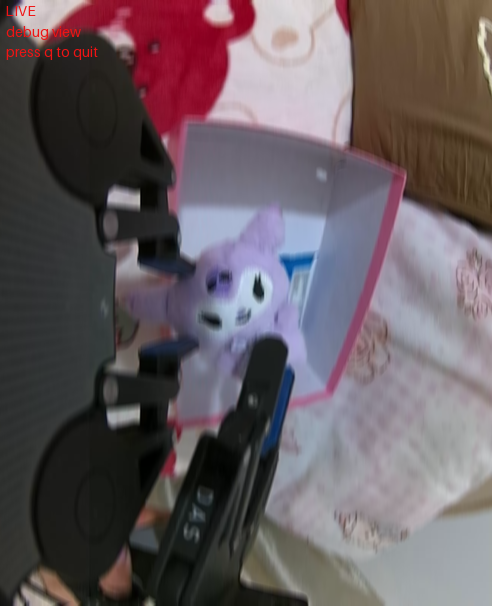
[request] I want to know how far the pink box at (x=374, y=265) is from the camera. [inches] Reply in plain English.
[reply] The camera sees the pink box at (x=374, y=265) at a depth of 11 in.
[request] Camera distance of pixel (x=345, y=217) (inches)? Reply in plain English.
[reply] Pixel (x=345, y=217) appears at a camera distance of 12 in.
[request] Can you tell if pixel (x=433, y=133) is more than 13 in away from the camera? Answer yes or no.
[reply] No
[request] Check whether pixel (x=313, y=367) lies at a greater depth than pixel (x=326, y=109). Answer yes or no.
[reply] Yes
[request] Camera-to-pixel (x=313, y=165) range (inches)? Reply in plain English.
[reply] The photo places pixel (x=313, y=165) at a depth of 11 in.
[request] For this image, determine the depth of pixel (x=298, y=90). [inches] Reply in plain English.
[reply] Along the camera's viewing axis, pixel (x=298, y=90) is 9 in out.
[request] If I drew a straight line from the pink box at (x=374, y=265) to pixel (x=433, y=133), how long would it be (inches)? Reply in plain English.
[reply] Pixel (x=433, y=133) lies at a distance from the pink box at (x=374, y=265) of about 6 in.
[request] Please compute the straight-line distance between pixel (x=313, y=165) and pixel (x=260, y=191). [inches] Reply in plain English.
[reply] The estimated distance from pixel (x=260, y=191) to pixel (x=313, y=165) is 3 in.
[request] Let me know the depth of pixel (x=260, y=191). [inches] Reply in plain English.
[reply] The distance from the camera to pixel (x=260, y=191) comes out to 11 in.
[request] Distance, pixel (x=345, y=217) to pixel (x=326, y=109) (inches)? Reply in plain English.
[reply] A string stretched from pixel (x=345, y=217) to pixel (x=326, y=109) would measure 5 in.
